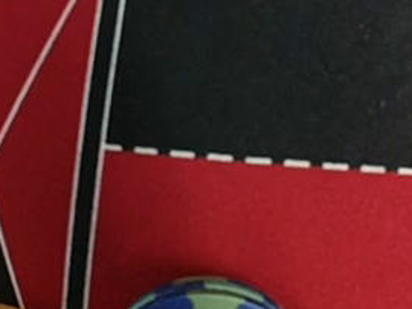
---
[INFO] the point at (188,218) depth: 10 centimeters.
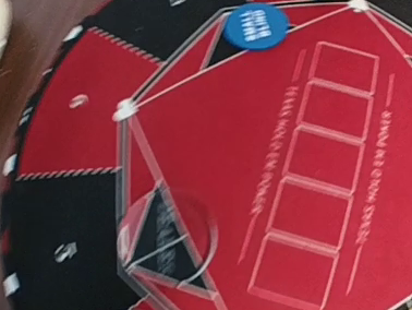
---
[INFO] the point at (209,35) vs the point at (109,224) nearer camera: The point at (109,224).
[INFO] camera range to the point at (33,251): 24 centimeters.
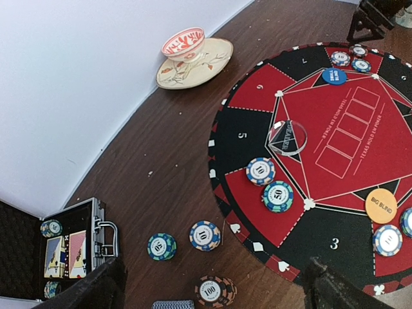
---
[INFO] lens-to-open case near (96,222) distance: 35 centimeters.
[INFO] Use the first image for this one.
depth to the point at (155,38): 10 centimeters.
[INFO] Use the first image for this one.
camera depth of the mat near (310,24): 10 centimeters.
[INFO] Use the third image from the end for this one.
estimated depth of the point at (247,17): 10 centimeters.
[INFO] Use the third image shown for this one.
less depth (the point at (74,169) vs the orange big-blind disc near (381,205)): The orange big-blind disc near (381,205).
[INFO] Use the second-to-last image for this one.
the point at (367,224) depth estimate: 21 centimeters.
